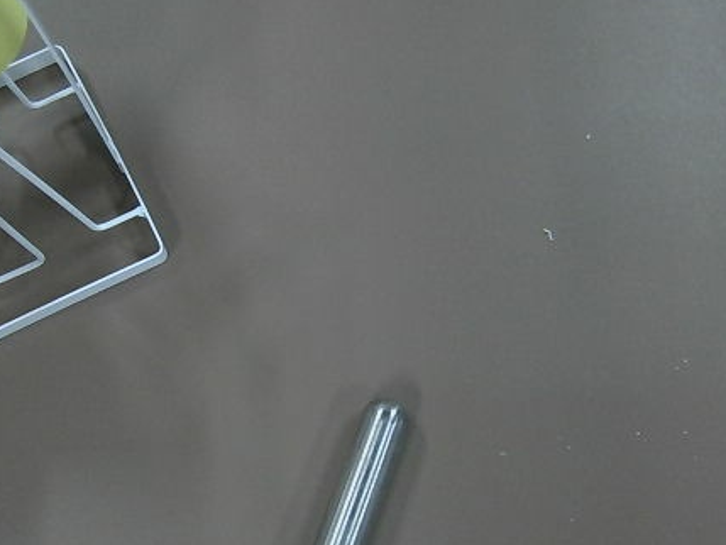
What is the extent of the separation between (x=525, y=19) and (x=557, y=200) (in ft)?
0.368

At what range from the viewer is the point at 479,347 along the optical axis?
1.394 ft

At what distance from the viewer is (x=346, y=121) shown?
0.449 metres

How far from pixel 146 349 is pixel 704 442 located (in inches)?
11.90

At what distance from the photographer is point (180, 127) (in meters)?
0.439

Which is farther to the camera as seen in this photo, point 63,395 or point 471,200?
point 471,200

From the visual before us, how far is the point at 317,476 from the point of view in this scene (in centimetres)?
39.9

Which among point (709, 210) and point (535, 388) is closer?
point (535, 388)

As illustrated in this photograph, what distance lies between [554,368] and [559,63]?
0.179 m

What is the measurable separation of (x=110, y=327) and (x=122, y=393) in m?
0.035

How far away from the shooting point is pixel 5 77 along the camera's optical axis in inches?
15.95

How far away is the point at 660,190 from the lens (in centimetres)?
45.8

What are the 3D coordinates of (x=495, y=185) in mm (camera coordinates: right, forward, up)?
(74, 449, 49)

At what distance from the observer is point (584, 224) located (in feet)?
1.471

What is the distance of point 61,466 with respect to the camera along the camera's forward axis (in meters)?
0.388

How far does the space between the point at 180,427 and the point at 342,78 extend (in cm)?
21.4

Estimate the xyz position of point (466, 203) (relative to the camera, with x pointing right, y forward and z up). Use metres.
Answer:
(0.057, 0.444, 0.038)

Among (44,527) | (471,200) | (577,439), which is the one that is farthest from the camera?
(471,200)

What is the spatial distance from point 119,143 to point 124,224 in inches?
1.84

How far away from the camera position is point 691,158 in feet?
1.525

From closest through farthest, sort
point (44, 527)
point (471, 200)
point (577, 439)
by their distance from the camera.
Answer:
point (44, 527)
point (577, 439)
point (471, 200)

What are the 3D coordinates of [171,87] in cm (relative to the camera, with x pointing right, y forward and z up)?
(-10.7, 44.4, 10.3)

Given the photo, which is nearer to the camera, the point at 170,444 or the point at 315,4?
the point at 170,444
